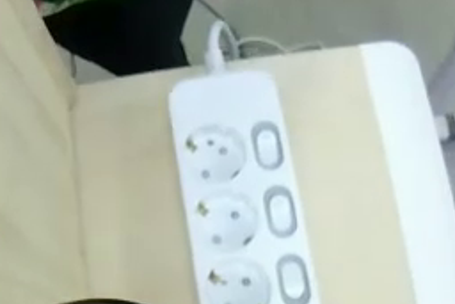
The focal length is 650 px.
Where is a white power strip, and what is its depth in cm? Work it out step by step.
Position in the image: (255, 274)
Edges: (187, 225), (300, 205)
Size in the image = sqrt((300 - 187)**2 + (225 - 205)**2) = 115 px
True size ~ 6.9 cm
Distance from the camera = focal length * true size / size in the image = 650 * 6.9 / 115 = 39.0 cm
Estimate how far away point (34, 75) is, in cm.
33.3
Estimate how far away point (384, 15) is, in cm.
148.2
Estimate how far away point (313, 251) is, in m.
0.414
